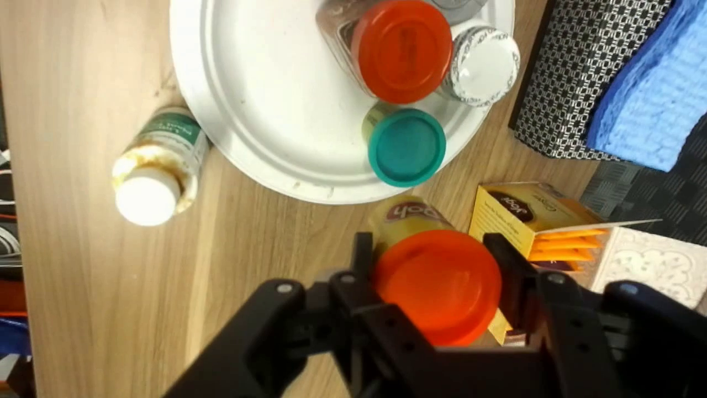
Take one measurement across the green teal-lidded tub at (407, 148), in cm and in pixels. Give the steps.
True size ≈ 5.1 cm
Edge pixels: (368, 147), (446, 147)
Size in pixels = 446 - 368 = 78 px
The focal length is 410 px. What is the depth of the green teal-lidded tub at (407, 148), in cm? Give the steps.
Depth = focal length × true size / size in pixels = 410 × 5.1 / 78 = 26.8 cm
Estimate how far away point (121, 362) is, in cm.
35.9
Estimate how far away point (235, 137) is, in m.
0.266
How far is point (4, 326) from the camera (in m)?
1.110
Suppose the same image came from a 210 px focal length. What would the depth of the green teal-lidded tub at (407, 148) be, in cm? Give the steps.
Depth = focal length × true size / size in pixels = 210 × 5.1 / 78 = 13.7 cm
